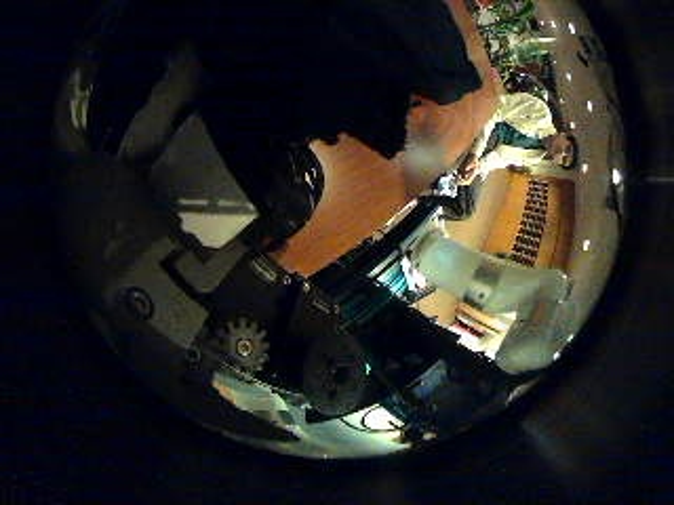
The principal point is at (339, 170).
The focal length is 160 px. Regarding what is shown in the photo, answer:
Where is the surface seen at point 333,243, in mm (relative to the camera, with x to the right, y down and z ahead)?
(-5, 63, 130)

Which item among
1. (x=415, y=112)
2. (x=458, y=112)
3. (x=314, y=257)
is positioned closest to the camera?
(x=314, y=257)

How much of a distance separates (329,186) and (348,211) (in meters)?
0.029

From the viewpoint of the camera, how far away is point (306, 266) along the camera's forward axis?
0.396 ft

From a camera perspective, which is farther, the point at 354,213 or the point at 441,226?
the point at 441,226

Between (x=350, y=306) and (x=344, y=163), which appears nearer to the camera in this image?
(x=344, y=163)

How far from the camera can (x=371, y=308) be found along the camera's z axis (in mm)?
246

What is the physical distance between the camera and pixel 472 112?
0.238 m

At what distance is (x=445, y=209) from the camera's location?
931mm

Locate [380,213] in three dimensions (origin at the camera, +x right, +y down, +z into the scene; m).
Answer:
(0.040, 0.042, 0.150)

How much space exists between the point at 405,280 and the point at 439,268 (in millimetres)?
87

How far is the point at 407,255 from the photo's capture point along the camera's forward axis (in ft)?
0.839

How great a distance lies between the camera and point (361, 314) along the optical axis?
236 mm

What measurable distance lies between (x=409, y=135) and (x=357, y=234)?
114 mm

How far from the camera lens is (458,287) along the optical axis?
0.592ft

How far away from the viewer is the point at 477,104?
250 millimetres

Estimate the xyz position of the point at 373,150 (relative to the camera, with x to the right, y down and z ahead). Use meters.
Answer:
(0.030, -0.018, 0.138)

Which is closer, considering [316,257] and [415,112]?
[316,257]

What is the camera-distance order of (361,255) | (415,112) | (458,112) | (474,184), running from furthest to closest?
(474,184) → (361,255) → (458,112) → (415,112)

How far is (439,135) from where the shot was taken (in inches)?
7.24

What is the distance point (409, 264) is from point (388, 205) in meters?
0.197

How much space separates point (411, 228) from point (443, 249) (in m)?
0.074

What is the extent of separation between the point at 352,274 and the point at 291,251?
0.173 meters
